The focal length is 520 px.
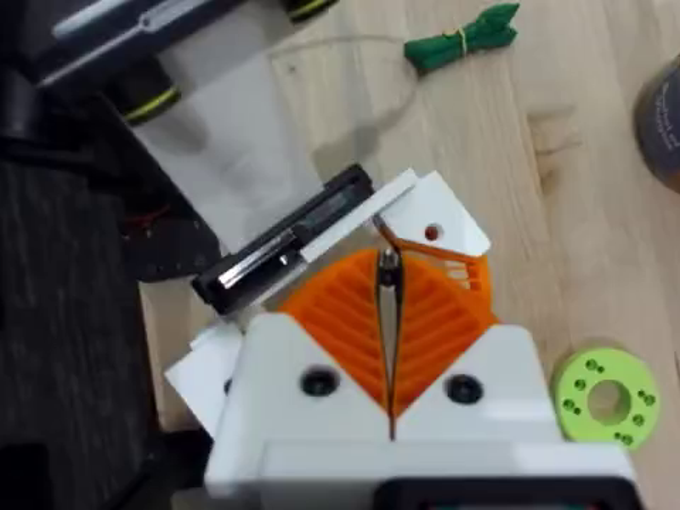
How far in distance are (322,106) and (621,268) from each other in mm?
304

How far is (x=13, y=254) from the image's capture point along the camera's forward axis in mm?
1380

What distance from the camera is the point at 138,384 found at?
136.6 centimetres

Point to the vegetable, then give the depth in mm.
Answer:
(463, 36), 443 mm

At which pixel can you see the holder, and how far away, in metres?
(281,255), 0.258 metres

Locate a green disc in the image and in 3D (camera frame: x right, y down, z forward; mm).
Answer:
[605, 398], at (233, 127, 441)

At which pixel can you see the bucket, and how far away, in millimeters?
[665,121], 396 millimeters

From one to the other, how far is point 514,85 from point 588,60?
0.074 metres

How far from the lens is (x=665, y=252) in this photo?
44.6cm

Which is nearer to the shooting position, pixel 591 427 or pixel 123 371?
pixel 591 427

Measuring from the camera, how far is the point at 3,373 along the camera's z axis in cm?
136.4

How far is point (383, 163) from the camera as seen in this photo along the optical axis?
17.94 inches

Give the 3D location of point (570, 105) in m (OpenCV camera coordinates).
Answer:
(0.209, -0.136, 0.454)

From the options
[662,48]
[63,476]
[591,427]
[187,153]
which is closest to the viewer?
[187,153]

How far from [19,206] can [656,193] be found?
57.06 inches

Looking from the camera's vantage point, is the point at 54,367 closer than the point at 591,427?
No

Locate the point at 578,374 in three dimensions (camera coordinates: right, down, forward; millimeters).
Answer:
(202, 102, 425)

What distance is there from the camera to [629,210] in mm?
449

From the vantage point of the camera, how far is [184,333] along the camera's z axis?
451 millimetres

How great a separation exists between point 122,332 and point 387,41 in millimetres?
1152

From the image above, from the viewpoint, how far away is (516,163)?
0.453 metres
